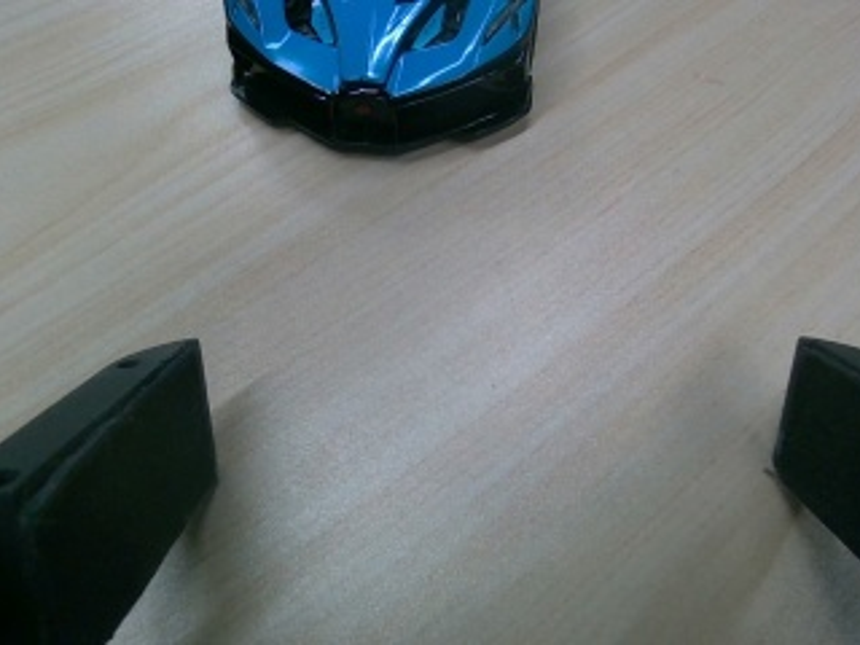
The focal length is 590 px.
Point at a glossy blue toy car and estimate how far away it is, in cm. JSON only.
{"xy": [391, 73], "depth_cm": 11.5}
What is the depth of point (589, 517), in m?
0.093
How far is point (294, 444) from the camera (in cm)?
9.9
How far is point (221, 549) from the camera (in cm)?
9.1
